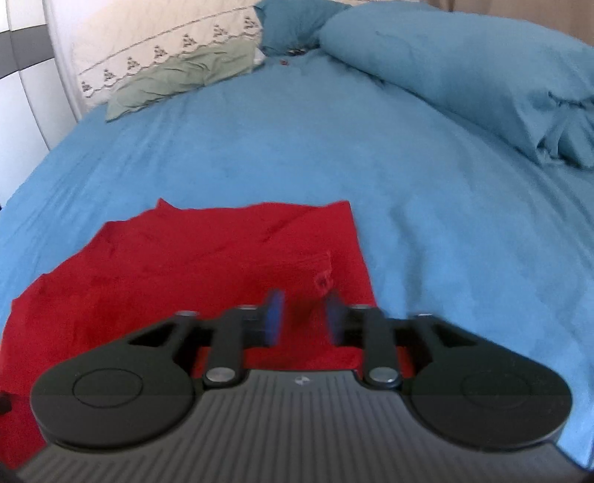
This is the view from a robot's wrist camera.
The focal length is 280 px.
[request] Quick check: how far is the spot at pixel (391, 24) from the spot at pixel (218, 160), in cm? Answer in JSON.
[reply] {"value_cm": 48.1}
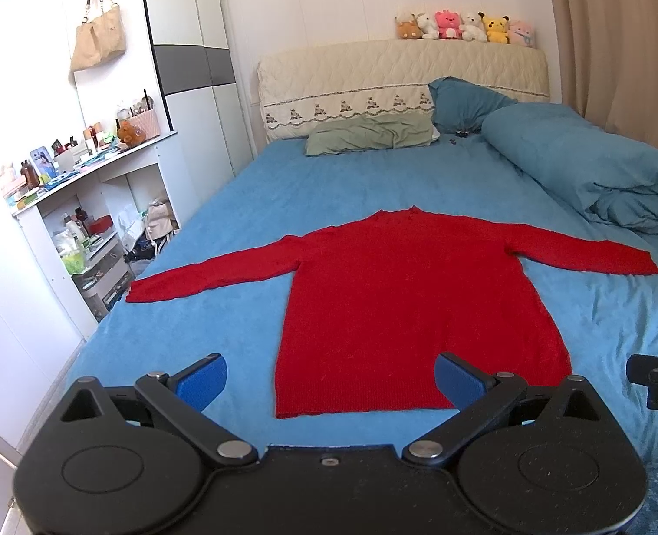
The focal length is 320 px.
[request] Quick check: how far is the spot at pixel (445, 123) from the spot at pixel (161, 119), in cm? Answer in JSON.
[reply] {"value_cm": 137.6}
